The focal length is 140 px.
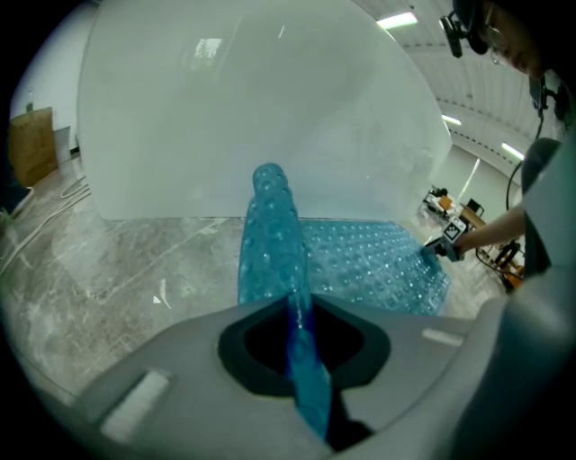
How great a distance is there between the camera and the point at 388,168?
1.266 feet

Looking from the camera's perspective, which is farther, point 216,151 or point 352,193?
point 352,193

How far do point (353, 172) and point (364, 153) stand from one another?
61mm

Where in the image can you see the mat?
(301,350)

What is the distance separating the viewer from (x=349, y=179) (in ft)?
1.192

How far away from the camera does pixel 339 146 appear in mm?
290

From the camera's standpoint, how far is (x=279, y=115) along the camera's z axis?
0.723 ft

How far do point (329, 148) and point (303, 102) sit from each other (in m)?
0.118

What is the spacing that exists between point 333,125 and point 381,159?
0.209 metres

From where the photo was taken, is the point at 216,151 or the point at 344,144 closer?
the point at 216,151

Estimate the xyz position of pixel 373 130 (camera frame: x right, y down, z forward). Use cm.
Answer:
(21.3, -26.3, 28.3)

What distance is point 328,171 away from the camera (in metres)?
0.328

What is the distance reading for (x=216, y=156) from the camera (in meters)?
0.234

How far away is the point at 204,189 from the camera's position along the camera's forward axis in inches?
10.48

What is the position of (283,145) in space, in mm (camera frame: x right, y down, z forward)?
(-19, -180, 262)

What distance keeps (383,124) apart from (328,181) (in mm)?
236

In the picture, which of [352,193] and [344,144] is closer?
[344,144]

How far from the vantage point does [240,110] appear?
7.75 inches
